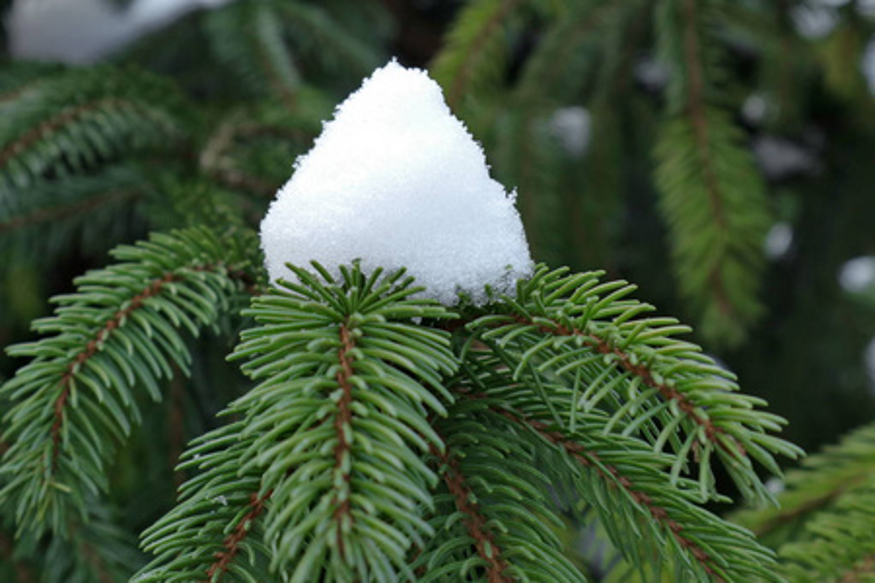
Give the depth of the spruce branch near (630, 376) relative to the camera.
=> It's 225mm away.
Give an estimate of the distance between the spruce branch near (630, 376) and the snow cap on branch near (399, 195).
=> Close to 56mm.
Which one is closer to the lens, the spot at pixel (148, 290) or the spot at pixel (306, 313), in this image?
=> Pretty sure it's the spot at pixel (306, 313).
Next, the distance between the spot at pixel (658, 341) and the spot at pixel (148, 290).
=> approx 116mm
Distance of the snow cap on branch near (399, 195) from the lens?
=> Close to 240mm.
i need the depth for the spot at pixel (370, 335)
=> 222mm from the camera.
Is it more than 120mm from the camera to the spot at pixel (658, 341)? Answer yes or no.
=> yes
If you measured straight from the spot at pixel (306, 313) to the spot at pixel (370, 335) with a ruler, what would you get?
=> Around 12mm.
